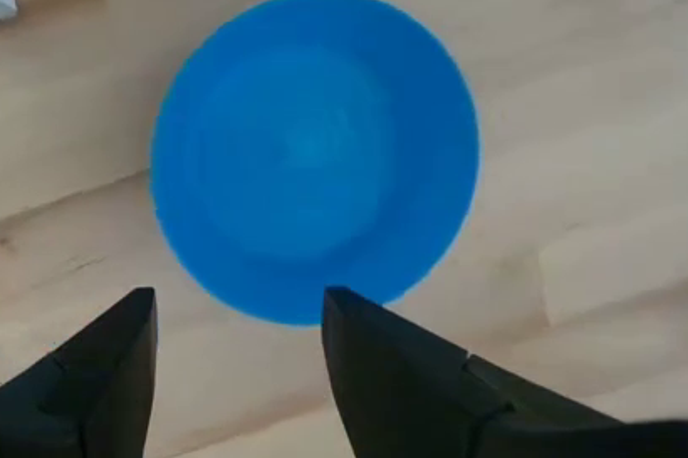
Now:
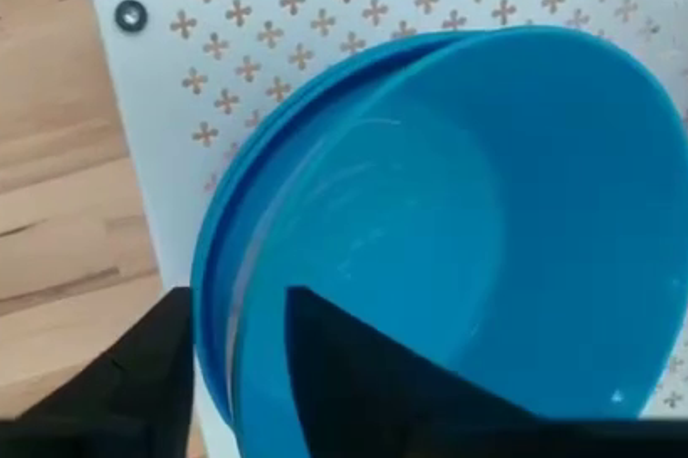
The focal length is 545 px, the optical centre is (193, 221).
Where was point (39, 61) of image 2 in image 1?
out of view
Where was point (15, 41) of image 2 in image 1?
out of view
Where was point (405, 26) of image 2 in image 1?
out of view
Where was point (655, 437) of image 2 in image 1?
on the gripper
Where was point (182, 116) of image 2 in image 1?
out of view
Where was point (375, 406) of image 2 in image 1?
on the gripper
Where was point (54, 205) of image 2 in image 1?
out of view
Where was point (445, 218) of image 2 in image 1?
out of view
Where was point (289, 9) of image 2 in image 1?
out of view
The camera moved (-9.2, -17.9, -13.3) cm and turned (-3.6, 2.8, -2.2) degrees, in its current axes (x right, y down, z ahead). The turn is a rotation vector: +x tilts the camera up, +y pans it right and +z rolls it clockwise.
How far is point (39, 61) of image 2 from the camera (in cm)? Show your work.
In image 1: out of view, so can't triangulate
Depth ≈ 27.8 cm
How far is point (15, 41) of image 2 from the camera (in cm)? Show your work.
In image 1: out of view, so can't triangulate
Depth ≈ 27.3 cm
